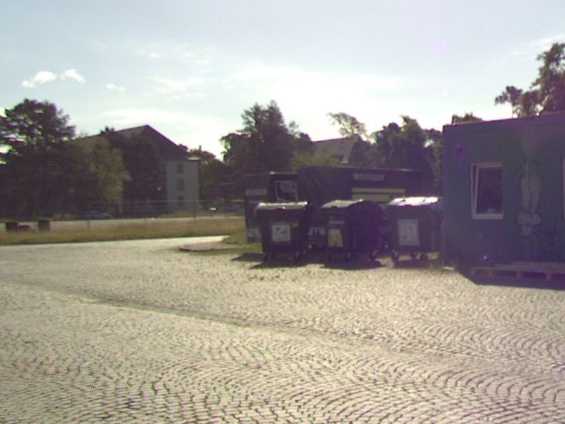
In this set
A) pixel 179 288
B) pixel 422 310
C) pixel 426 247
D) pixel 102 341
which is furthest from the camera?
pixel 426 247

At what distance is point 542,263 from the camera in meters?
15.7

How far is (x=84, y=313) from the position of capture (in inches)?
533

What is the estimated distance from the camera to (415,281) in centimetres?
1533

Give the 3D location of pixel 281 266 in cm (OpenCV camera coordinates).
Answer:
(5, 126, 2030)

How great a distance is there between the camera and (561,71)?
39119 mm

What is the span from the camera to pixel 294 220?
70.1 ft

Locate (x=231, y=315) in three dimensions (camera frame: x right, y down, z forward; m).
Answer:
(-0.67, 1.45, 12.49)

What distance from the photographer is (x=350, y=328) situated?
415 inches

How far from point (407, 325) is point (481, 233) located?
25.0ft

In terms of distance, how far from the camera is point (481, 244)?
17206 millimetres

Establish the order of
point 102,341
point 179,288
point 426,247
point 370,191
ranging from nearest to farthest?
1. point 102,341
2. point 179,288
3. point 426,247
4. point 370,191

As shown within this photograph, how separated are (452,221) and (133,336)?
948cm

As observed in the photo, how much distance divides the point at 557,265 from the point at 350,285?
4062 millimetres

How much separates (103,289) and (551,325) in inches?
422

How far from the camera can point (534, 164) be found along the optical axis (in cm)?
1604

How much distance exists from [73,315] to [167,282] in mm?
4982

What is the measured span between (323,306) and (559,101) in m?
27.3

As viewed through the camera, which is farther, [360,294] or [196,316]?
[360,294]

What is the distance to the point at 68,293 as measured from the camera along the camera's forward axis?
57.0ft

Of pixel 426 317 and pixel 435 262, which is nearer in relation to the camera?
pixel 426 317

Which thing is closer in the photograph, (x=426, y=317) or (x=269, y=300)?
(x=426, y=317)

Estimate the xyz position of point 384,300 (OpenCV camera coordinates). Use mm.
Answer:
(1572, 1308, 12743)
